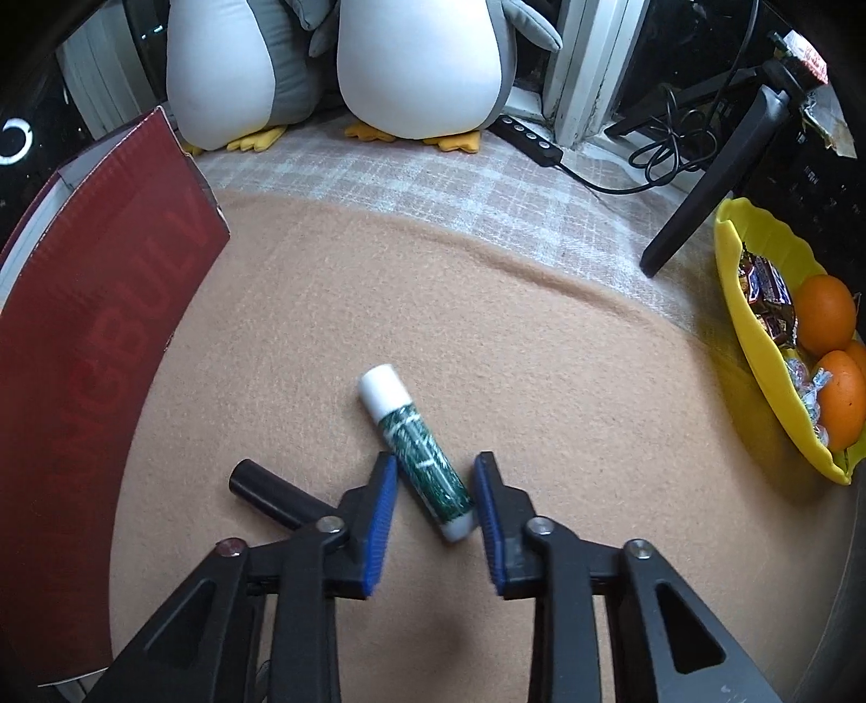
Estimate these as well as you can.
### x, y, z in inches of the black cylinder relative to the camera (x right, y up, z backward)?
[-2.3, -1.8, -4.3]

